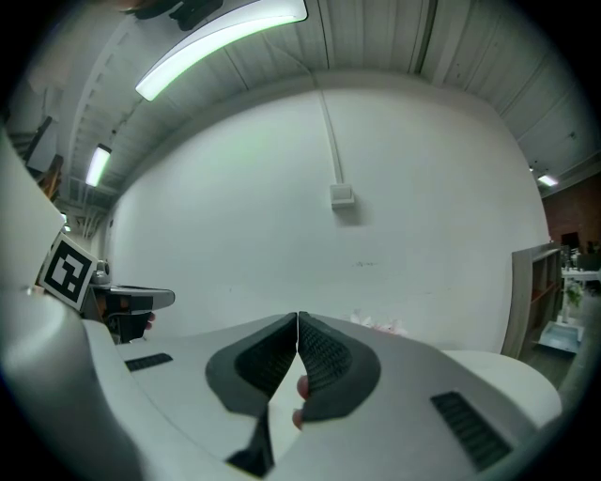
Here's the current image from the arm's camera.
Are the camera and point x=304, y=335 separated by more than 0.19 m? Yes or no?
No
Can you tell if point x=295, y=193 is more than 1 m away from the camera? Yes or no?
No
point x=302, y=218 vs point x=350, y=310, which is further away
Point x=302, y=218
